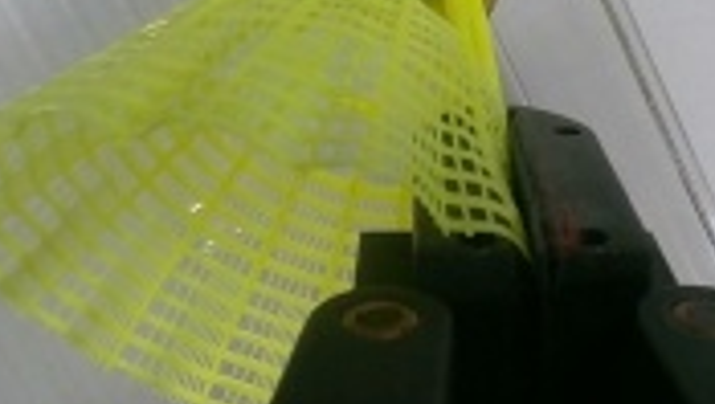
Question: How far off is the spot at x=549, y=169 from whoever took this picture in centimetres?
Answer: about 10.1 cm

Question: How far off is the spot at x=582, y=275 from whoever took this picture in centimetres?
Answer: about 8.3 cm

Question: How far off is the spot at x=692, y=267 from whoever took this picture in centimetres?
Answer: about 21.1 cm

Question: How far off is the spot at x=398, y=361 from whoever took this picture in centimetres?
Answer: about 7.4 cm

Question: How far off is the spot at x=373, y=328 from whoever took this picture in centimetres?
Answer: about 8.0 cm

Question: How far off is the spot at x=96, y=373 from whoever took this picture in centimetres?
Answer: about 20.3 cm

